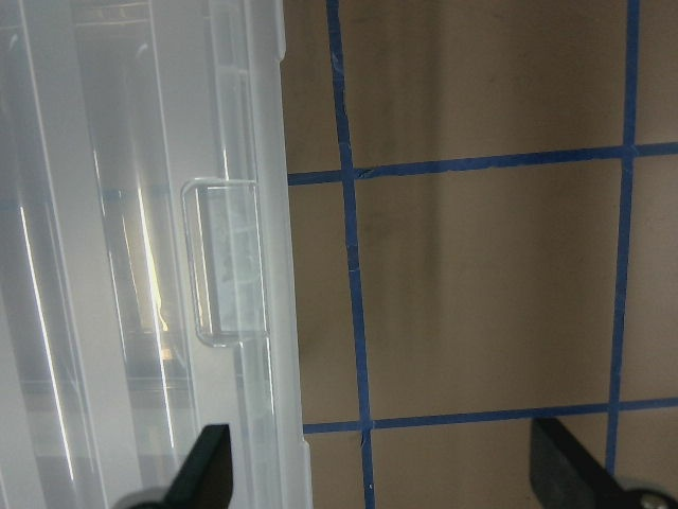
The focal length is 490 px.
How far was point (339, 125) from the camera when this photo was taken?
41.1cm

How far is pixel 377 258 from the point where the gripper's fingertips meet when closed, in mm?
283

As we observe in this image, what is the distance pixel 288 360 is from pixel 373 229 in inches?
7.29

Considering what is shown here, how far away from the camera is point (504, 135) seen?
0.412 m

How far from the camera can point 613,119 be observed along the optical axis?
409 millimetres

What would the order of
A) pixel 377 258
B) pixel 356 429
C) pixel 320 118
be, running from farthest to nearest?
pixel 356 429
pixel 377 258
pixel 320 118

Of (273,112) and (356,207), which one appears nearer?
(273,112)

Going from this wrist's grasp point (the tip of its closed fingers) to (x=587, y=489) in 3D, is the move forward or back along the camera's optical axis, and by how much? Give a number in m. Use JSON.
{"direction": "back", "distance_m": 0.050}

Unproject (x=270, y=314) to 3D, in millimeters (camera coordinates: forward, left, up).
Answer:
(274, 39, -33)

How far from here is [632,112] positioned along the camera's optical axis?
0.408 m

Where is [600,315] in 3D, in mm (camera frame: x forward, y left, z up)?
(450, -237, -56)

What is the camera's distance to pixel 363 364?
1.515 ft

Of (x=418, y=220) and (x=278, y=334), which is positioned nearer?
(x=278, y=334)

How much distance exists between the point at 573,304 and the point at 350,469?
0.872ft

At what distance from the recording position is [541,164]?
16.46 inches

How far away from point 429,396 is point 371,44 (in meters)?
0.318

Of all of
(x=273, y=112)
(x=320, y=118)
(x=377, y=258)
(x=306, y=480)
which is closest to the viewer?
(x=273, y=112)

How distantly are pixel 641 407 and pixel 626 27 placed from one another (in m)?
0.344

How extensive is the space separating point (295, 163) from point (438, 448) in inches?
12.03

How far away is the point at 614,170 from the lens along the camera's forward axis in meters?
0.419

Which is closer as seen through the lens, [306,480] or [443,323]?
[306,480]

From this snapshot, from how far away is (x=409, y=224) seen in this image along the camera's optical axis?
0.430 metres

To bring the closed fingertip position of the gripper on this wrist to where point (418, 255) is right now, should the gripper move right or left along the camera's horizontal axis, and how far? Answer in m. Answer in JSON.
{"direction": "right", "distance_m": 0.057}

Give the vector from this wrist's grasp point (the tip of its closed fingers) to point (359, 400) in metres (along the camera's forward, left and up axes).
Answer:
(0.311, -0.006, -0.082)

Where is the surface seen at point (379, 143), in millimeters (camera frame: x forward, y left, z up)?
(414, -32, 93)

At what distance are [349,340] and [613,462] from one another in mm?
294

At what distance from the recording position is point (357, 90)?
1.326 feet
